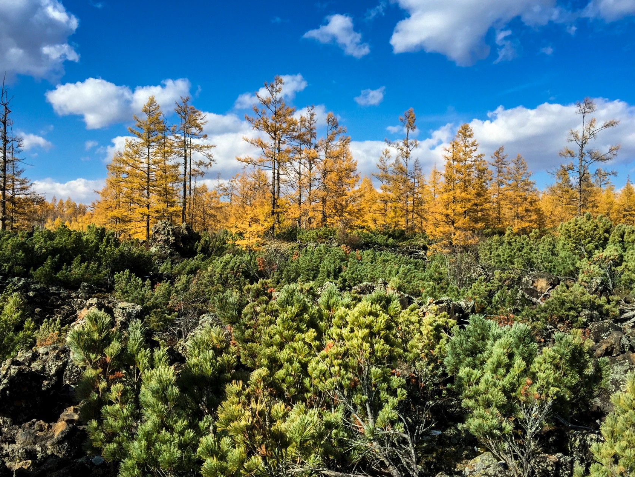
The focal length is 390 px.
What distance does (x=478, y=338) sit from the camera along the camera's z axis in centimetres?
434

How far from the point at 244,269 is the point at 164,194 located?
16535mm

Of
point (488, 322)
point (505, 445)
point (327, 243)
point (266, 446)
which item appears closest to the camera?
point (266, 446)

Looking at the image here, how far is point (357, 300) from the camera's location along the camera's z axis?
4825 mm

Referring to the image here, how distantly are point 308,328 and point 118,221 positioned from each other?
107ft

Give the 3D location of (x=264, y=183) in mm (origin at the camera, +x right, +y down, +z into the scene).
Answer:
(-4990, -5146, 36552)

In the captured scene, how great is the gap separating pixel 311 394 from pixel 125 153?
2673cm

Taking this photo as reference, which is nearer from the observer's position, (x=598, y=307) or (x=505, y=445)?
(x=505, y=445)

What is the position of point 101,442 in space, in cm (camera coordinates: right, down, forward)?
(-164, 155, 292)

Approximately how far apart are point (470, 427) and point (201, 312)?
7341 millimetres

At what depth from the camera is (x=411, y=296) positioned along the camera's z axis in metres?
8.60

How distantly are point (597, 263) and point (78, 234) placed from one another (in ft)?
51.1

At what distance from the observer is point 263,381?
3.17 metres

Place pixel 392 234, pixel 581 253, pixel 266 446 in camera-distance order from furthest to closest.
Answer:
pixel 392 234 → pixel 581 253 → pixel 266 446

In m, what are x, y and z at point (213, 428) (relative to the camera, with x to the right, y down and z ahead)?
(-0.80, 1.47, 2.98)

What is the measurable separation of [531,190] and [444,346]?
42.1 meters

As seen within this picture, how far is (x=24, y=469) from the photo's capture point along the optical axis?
3.37 metres

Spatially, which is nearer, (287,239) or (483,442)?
(483,442)

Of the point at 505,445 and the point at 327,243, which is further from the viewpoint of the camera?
the point at 327,243

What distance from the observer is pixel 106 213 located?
116 ft

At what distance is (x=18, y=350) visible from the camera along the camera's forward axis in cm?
579

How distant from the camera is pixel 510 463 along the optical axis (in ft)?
11.1

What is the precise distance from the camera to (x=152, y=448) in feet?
8.71
